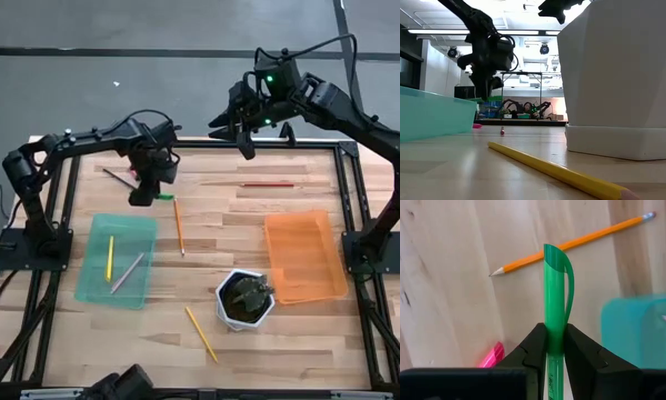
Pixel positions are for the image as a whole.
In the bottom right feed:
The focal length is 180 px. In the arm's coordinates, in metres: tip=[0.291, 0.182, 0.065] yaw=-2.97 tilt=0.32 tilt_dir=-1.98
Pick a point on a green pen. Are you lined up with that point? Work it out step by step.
Green pen: at (554, 294)
Where the gripper would land: (538, 314)
Offset right in the image ≈ -0.006 m, after correcting for the viewing angle (in raw pixels, the point is right of the landing spot)
Offset up in the image ≈ 0.024 m
Image right, in the arm's axes = (cos(yaw), sin(yaw)) = (cos(-2.97), sin(-2.97)) = (-0.985, -0.171)
Image up, in the arm's axes = (-sin(yaw), cos(yaw)) = (0.171, -0.985)
Move = offset right × image right + offset up × image up = -0.006 × (-0.985, -0.171) + 0.024 × (0.171, -0.985) = (0.010, -0.023) m
New position = tip + move = (0.291, 0.182) + (0.010, -0.023) = (0.301, 0.159) m
Distance to move = √(0.010² + (-0.023)²) = 0.025 m
Lined up (within 0.02 m)? 0.025 ≥ 0.02, so no
